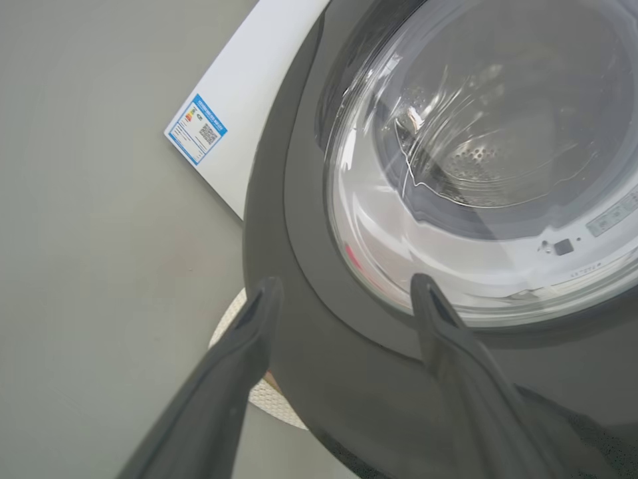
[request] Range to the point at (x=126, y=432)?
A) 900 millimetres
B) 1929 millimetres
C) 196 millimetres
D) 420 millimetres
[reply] D
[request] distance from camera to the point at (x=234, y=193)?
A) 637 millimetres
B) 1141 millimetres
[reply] A
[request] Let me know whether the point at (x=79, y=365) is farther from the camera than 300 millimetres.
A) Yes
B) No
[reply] A
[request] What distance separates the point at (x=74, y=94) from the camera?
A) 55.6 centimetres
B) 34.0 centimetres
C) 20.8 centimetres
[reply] A
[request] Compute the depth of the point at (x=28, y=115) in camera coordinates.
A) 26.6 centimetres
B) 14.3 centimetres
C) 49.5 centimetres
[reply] C
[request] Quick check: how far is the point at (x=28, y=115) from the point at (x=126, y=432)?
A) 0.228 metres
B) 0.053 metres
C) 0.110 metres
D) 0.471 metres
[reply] D
